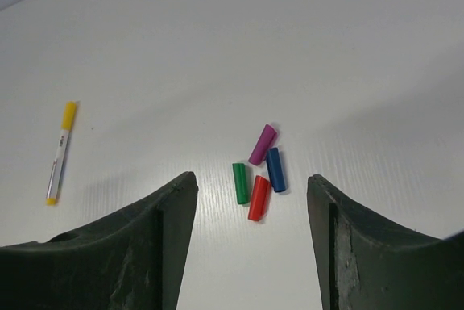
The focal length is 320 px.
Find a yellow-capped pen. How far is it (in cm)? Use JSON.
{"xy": [70, 108], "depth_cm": 42.9}
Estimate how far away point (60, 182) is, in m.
0.398
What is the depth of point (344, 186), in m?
0.279
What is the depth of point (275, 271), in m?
0.274
